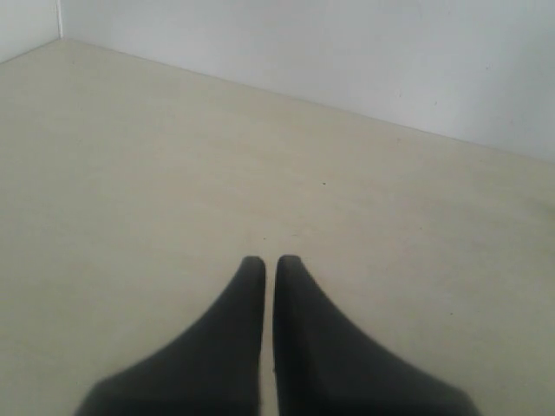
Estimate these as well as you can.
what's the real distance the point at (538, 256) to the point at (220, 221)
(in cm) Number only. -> 33.4
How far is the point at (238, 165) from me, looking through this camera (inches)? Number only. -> 19.3
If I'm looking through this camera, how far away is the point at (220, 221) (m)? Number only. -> 0.403
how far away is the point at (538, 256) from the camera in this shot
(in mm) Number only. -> 454
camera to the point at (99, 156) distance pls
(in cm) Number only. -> 45.1
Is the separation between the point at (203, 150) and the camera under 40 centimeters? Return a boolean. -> false
